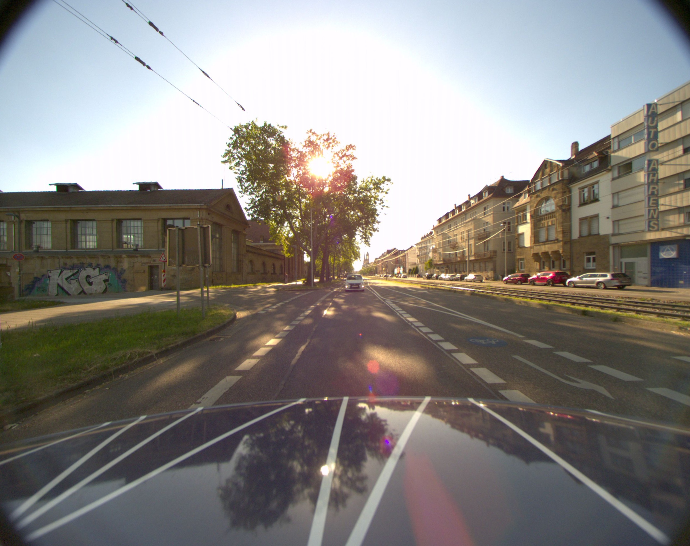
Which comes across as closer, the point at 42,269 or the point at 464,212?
the point at 42,269

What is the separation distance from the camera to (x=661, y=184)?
812 inches

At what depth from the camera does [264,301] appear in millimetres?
13940

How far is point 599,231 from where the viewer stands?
25.7 metres

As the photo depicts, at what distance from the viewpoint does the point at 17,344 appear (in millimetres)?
5145

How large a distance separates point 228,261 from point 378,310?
23.1 meters

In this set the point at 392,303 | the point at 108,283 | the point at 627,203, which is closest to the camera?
the point at 392,303

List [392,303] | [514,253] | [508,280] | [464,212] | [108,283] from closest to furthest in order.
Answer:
[392,303] < [108,283] < [508,280] < [514,253] < [464,212]

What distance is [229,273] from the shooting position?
27.8 metres

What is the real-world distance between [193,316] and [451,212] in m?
67.6

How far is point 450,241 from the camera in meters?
64.4

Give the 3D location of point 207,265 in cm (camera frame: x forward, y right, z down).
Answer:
(717, -410, -30)

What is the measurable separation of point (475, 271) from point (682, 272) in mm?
32052

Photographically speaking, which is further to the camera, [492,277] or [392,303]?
[492,277]

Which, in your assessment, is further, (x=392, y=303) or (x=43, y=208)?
(x=43, y=208)

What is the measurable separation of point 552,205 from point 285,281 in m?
40.9

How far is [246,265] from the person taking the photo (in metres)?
32.6

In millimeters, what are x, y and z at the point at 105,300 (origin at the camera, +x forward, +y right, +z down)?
(12486, -12394, 1268)

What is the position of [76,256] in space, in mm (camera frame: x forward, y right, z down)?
(19257, -21442, -1534)

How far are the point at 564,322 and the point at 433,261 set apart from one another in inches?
2496

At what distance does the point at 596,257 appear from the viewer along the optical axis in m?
26.1

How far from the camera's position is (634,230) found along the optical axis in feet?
74.4

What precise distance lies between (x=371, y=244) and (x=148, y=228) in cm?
2878
